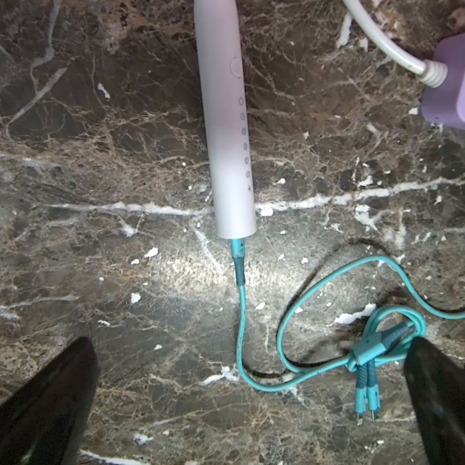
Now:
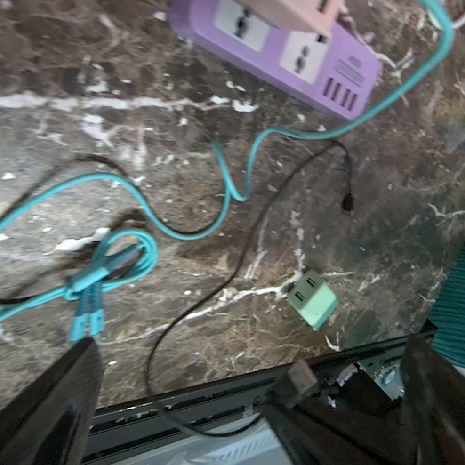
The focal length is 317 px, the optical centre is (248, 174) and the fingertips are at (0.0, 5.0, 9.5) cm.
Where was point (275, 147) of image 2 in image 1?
out of view
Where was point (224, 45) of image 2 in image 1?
out of view
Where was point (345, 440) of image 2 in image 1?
out of view
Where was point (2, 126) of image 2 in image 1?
[302, 222]
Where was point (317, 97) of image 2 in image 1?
out of view
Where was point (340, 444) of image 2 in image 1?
out of view
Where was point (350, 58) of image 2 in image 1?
out of view
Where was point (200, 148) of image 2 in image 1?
[457, 223]
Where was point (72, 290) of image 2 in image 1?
[355, 362]
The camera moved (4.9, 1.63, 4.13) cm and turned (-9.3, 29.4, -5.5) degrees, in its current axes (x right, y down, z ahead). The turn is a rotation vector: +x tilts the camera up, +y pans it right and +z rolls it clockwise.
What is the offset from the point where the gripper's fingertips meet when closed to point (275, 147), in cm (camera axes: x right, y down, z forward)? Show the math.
Same point in image 1: out of view, so can't triangulate
Depth by eye ≈ 25.7 cm
Right of the camera = (x - centre x) * depth / focal length = (275 - 248) * 25.7 / 317 = 2.2 cm
Down from the camera = (y - centre y) * depth / focal length = (147 - 174) * 25.7 / 317 = -2.2 cm
From the fingertips = (right, down, depth) - fingertips = (2.2, -2.2, 25.7) - (0.0, 5.0, 9.5) = (2.2, -7.2, 16.2) cm
Would closing now pinch that exact spot? no
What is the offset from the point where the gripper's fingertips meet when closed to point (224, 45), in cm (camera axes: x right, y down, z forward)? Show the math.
Same point in image 1: out of view, so can't triangulate
Depth by eye ≈ 17.3 cm
Right of the camera ≈ -1.3 cm
Down from the camera ≈ -6.6 cm
From the fingertips = (right, down, depth) - fingertips = (-1.3, -6.6, 17.3) - (0.0, 5.0, 9.5) = (-1.3, -11.6, 7.8) cm
Would closing now pinch that exact spot? no
